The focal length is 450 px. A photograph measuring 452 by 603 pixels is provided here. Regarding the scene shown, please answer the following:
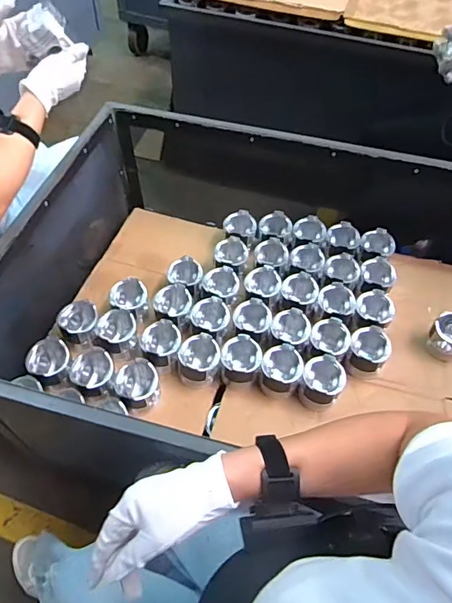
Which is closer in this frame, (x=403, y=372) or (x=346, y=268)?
(x=403, y=372)

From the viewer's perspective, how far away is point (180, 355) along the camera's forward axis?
0.919 metres

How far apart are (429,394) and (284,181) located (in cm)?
92.8

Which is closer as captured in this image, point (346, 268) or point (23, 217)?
point (23, 217)

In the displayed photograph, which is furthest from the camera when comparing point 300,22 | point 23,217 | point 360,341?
point 300,22

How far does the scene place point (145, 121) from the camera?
1.076 m

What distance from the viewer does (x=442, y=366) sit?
976 mm

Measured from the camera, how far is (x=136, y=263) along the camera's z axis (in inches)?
44.93

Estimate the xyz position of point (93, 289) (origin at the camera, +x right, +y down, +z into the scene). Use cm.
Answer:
(-31.9, -2.9, 108.9)

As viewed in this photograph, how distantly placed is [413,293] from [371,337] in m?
0.176

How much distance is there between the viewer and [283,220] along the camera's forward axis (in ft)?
3.696

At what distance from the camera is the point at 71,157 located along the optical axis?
0.949 metres

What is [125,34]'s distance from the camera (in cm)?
241.1

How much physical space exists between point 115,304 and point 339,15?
1074mm

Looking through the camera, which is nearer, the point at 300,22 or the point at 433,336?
the point at 433,336

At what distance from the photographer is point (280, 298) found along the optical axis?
1006 mm

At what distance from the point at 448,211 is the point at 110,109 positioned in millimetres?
920

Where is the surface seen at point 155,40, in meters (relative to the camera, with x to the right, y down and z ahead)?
(-0.382, -1.418, 2.465)

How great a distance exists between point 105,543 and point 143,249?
0.851 meters

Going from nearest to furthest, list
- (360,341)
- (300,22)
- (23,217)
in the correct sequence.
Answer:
1. (23,217)
2. (360,341)
3. (300,22)

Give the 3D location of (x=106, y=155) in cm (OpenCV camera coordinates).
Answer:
(-28.8, -35.2, 109.4)

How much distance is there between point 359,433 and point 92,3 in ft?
7.678

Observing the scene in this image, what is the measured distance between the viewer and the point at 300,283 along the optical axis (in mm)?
1020
